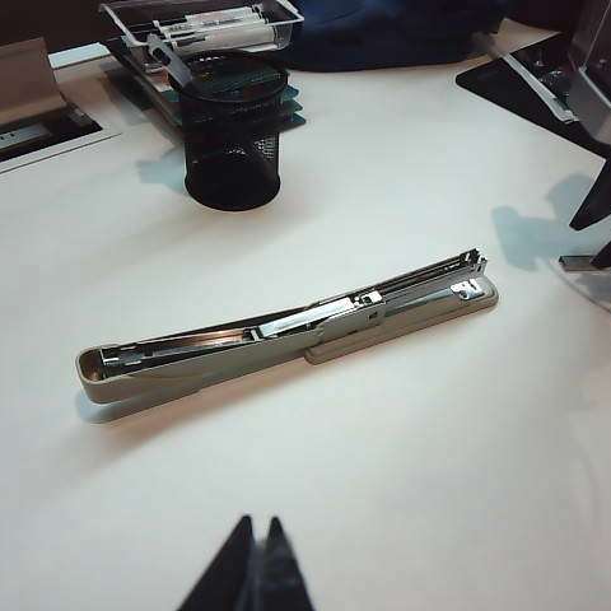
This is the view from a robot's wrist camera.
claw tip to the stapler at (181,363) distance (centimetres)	25
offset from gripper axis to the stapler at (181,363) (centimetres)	left by 7 and down by 11
